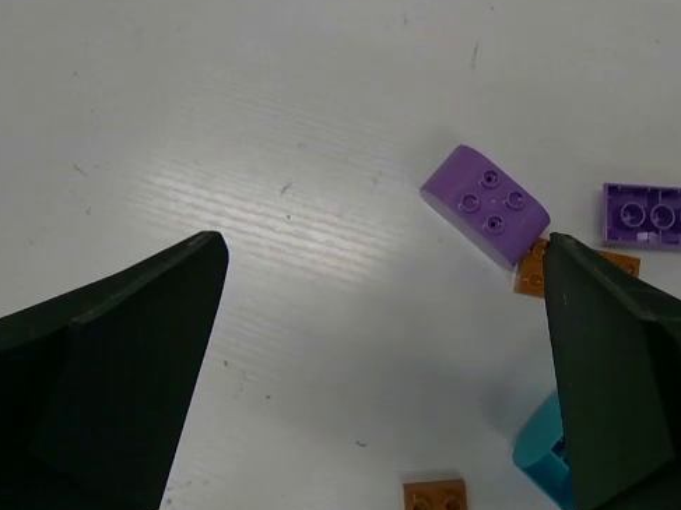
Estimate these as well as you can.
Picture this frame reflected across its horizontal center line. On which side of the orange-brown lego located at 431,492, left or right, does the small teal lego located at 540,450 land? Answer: Right.
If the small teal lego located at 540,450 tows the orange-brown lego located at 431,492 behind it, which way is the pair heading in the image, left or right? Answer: Right.
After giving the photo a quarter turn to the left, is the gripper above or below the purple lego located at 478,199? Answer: Below.
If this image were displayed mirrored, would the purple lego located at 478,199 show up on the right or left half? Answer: Left.
